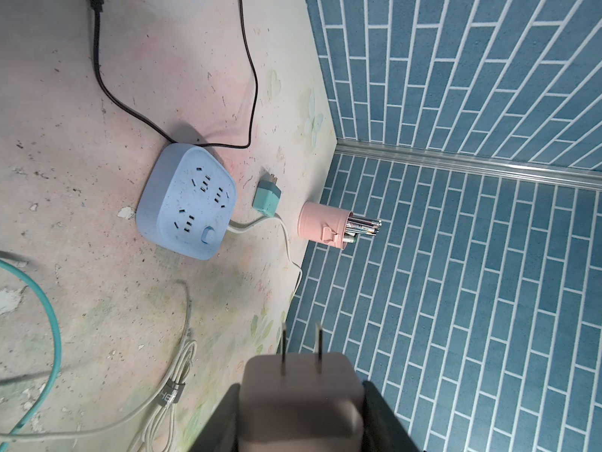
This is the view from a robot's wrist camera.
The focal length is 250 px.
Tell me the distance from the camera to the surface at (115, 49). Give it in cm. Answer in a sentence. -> Measured from the camera, the surface at (115, 49) is 19.4 cm away.
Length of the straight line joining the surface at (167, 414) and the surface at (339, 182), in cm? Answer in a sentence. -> From the surface at (167, 414) to the surface at (339, 182) it is 69.3 cm.
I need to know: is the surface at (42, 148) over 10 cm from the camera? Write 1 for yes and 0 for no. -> 1
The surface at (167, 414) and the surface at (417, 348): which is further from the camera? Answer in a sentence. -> Checking the surface at (167, 414) against the surface at (417, 348), the farther from the camera turns out to be the surface at (417, 348).
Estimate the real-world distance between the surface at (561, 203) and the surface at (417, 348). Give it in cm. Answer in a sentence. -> Measured point to point, the surface at (561, 203) and the surface at (417, 348) are 49.2 cm apart.
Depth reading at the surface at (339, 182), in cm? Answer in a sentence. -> The depth of the surface at (339, 182) is 83.0 cm.
